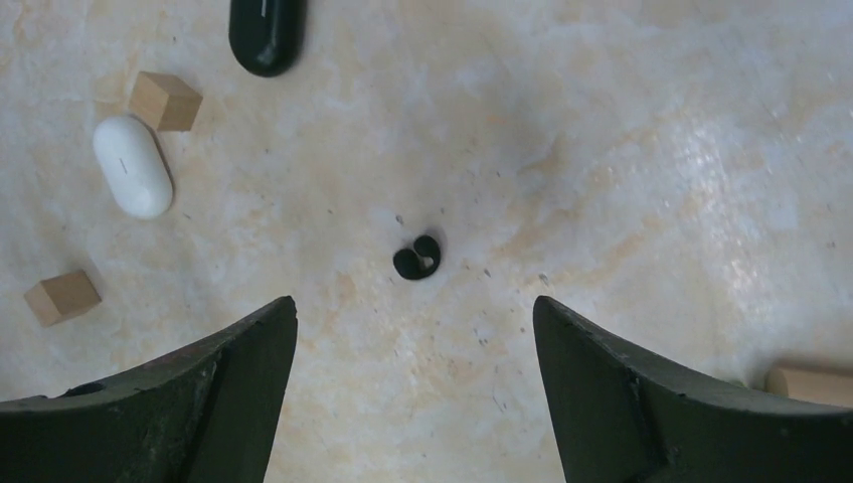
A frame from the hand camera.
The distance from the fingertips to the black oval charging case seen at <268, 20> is 170 mm.
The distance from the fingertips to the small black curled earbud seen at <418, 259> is 95 mm.
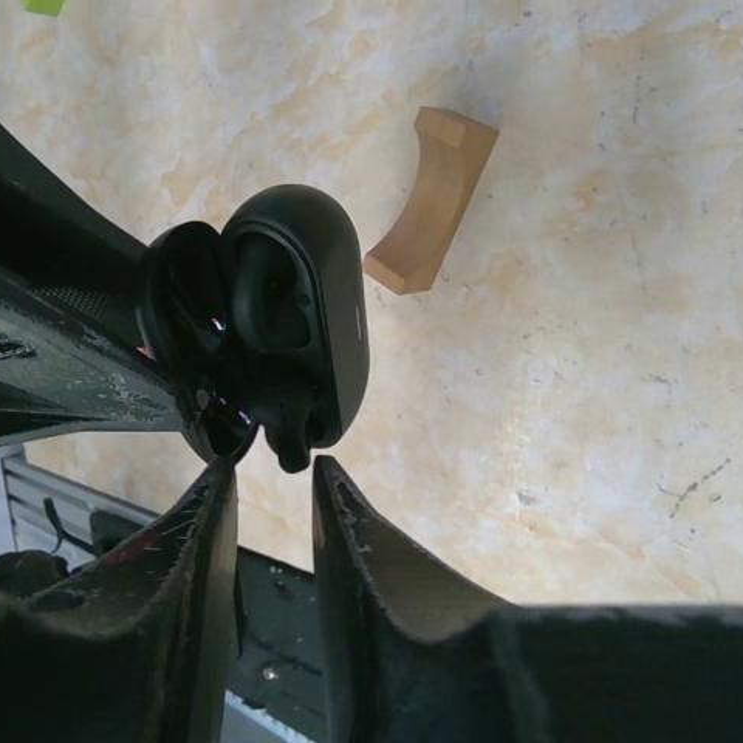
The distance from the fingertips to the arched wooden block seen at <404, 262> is 173 mm.
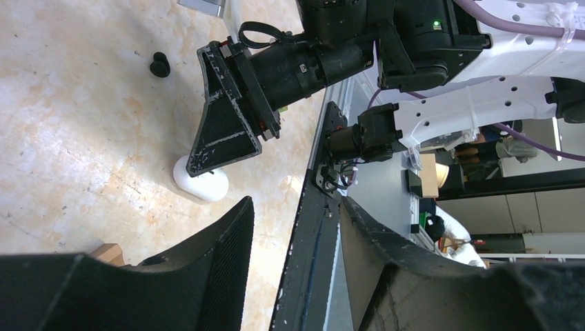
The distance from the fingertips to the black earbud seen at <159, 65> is 251 mm.
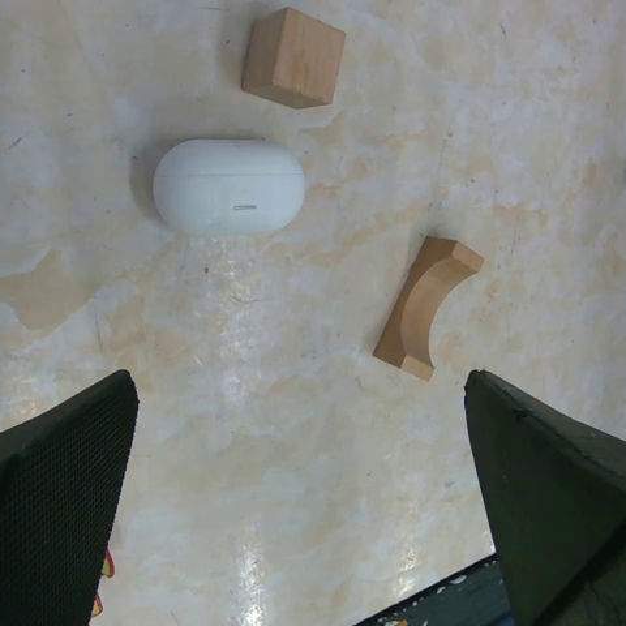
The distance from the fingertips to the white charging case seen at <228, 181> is 111 mm.
